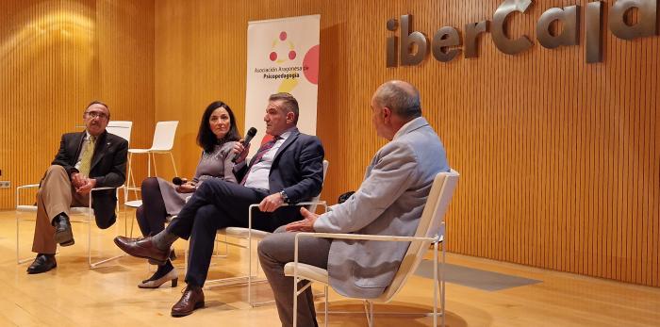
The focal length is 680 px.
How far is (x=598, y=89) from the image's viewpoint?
455cm

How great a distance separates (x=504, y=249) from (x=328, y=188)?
2.18 metres

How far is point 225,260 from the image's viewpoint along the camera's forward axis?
17.7 feet

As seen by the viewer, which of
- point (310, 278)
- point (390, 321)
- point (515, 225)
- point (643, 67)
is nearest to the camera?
point (310, 278)

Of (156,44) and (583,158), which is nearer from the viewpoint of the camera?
(583,158)

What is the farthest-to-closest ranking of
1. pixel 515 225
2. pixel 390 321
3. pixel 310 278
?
pixel 515 225, pixel 390 321, pixel 310 278

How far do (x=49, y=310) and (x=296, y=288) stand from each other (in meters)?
1.81

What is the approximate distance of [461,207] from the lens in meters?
5.53

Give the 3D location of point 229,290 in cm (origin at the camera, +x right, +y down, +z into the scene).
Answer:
(-63, 80, 427)

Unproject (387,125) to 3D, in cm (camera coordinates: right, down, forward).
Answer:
(24, -15, 275)

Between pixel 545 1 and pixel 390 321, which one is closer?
pixel 390 321

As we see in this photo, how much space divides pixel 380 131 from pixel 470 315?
1.40 meters

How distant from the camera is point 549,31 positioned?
4797 mm

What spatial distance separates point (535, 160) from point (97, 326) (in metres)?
3.20

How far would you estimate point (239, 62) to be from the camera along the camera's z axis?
26.1 ft

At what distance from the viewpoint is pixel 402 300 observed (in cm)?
401

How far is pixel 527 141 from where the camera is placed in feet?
16.4

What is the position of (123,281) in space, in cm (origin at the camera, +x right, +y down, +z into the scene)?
(-136, 78, 448)

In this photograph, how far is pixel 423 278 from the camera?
4.68m

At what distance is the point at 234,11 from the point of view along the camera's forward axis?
806 cm

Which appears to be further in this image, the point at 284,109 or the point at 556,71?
the point at 556,71

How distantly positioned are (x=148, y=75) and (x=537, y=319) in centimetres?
740

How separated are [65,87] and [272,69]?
369 centimetres
